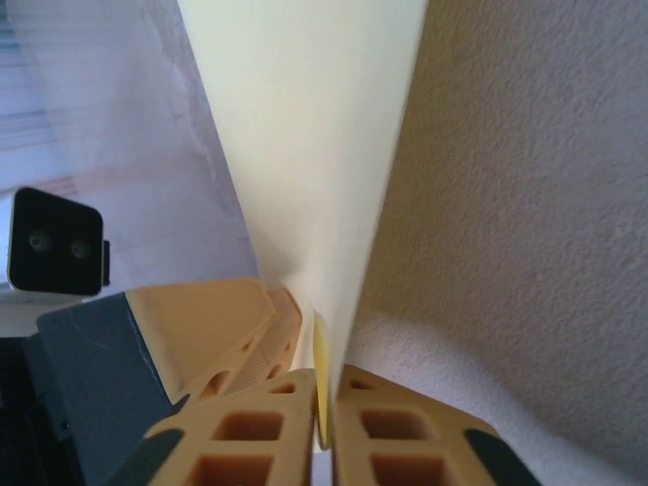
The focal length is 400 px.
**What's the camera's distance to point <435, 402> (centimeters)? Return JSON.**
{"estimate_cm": 7.3}

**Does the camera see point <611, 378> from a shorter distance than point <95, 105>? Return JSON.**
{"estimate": true}

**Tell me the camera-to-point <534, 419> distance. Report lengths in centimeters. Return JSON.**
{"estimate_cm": 8.1}

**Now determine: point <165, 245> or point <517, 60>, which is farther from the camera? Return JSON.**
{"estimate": "point <165, 245>"}

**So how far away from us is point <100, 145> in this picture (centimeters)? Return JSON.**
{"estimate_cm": 33.6}

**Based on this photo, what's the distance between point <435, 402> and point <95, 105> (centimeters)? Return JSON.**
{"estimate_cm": 33.1}

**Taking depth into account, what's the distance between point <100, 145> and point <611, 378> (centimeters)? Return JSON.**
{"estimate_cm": 37.3}

